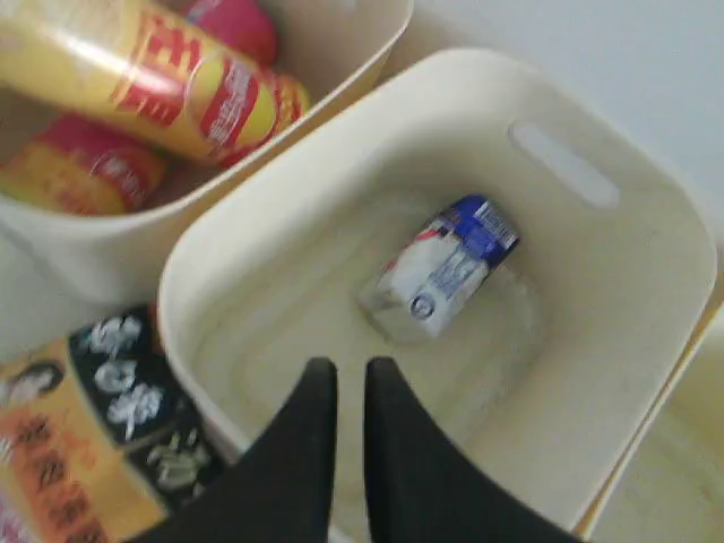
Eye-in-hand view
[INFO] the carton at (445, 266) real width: 0.047 m
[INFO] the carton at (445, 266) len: 0.108 m
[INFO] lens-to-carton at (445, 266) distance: 0.327 m
